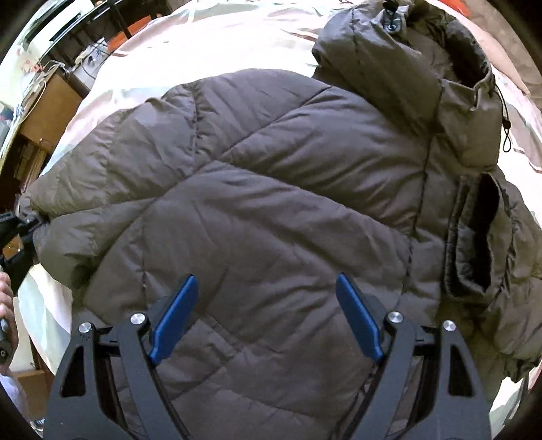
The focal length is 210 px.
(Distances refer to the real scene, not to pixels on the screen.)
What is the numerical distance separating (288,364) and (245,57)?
0.344 metres

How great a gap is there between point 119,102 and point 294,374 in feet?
1.420

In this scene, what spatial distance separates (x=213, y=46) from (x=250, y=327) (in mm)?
364

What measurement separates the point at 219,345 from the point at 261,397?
67 millimetres

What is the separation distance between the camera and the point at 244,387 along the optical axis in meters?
0.145

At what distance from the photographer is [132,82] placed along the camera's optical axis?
238 millimetres

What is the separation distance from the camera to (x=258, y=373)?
148mm

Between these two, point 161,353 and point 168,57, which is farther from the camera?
point 168,57

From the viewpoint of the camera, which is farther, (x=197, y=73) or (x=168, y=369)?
(x=197, y=73)

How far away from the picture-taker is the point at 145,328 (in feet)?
0.210

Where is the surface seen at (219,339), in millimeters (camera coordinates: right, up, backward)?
(-42, -101, -158)

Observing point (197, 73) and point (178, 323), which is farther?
point (197, 73)

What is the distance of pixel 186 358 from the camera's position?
0.150 m

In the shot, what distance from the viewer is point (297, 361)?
0.149 metres

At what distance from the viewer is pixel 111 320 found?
5.96 inches

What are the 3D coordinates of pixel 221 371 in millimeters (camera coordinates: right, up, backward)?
(-42, -133, -149)

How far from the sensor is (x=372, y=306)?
0.261ft
